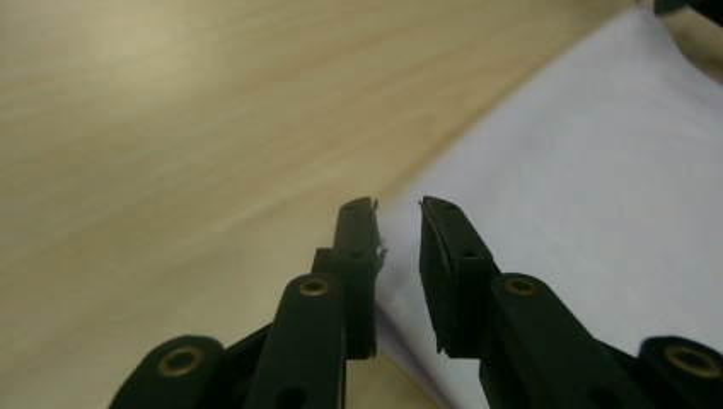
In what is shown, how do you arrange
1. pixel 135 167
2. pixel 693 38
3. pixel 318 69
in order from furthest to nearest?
pixel 693 38 > pixel 318 69 > pixel 135 167

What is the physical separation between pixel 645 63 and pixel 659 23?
0.071 metres

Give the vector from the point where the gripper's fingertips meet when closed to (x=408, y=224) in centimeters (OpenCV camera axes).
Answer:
(1.1, 0.1, 5.0)

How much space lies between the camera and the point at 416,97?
213 millimetres

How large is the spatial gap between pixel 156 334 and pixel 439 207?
97 millimetres

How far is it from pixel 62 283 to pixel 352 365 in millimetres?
98

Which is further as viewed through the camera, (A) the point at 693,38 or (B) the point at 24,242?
(A) the point at 693,38

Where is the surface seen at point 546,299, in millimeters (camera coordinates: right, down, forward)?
(32, 17, 65)

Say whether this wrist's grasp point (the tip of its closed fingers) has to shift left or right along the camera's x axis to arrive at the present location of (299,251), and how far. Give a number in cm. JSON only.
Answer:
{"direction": "left", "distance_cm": 3.4}

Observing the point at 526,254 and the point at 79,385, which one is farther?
the point at 526,254

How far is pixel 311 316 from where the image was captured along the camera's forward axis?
0.062 meters

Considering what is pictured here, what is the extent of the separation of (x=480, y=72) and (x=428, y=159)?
9.5 cm

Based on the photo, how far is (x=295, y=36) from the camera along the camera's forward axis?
0.696 ft

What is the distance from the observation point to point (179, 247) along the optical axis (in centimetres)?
13.3

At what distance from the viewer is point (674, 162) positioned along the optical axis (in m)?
0.245

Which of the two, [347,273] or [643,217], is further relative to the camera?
[643,217]

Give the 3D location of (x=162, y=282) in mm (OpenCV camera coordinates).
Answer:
(-68, 26, 125)

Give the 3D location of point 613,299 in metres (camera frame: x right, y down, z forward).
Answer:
(0.117, 0.044, 0.172)

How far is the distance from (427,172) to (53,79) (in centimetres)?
16.9

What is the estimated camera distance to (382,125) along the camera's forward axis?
19.4 centimetres

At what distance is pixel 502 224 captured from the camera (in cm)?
17.9

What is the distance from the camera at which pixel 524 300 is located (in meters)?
0.064

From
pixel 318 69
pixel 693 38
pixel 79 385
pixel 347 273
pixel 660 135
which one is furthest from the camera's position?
pixel 693 38

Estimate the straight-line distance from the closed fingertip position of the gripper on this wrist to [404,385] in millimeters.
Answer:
58

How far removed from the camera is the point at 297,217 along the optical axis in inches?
5.99

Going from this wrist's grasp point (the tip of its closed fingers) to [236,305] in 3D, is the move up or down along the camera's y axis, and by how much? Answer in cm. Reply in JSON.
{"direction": "down", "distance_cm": 2.8}

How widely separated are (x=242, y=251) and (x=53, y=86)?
10.9 cm
